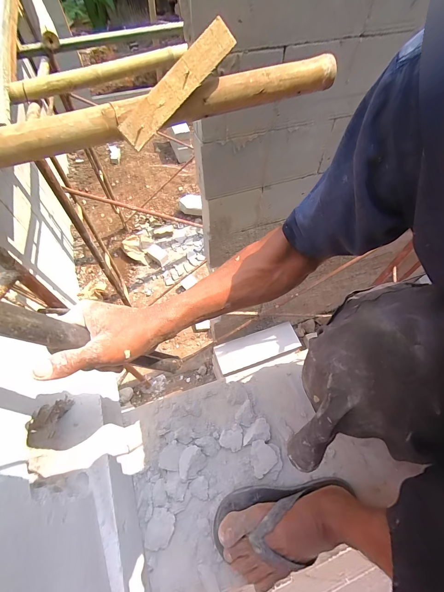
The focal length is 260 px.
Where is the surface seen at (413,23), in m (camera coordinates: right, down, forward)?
(0.521, -0.742, 0.706)

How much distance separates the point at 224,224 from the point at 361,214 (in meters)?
0.788

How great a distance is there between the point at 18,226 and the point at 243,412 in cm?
184.8

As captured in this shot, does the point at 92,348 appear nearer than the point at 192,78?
Yes

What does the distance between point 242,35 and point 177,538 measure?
1.003m

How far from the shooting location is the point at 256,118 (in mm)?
730

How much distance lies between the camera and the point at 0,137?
19.86 inches

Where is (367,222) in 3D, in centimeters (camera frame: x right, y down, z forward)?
(13.4, -6.8, 23.9)

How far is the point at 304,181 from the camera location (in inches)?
38.29

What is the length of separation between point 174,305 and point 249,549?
1.143 ft

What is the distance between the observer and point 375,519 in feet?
0.951

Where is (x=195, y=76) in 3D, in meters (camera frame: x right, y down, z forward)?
(-0.053, -0.435, 0.514)

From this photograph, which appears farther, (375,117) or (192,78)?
(192,78)

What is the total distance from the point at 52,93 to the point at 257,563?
1652 mm

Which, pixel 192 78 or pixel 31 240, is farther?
pixel 31 240

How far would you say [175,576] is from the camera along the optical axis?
1.274 ft

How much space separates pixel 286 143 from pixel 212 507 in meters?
0.953

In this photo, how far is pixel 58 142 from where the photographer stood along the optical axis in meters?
0.537

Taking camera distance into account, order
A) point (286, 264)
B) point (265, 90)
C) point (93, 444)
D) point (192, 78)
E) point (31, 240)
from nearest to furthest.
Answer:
point (286, 264) → point (93, 444) → point (192, 78) → point (265, 90) → point (31, 240)

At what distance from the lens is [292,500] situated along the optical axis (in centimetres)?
38.3

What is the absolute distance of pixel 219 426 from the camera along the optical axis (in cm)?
48.6

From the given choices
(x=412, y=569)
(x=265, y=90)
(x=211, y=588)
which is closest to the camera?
(x=412, y=569)

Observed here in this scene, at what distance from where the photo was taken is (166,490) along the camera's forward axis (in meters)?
0.434
